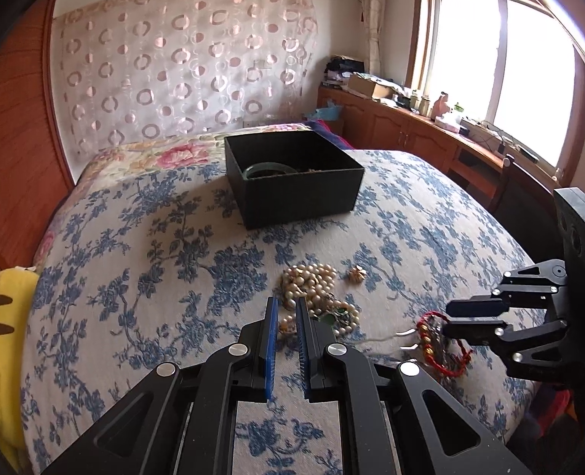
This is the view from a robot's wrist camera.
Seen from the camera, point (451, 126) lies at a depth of 109.3 cm.
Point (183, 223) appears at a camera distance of 23.0 cm.
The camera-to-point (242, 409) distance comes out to 11.1 cm.
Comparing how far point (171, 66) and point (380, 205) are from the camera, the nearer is point (380, 205).
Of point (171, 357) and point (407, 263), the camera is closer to point (171, 357).
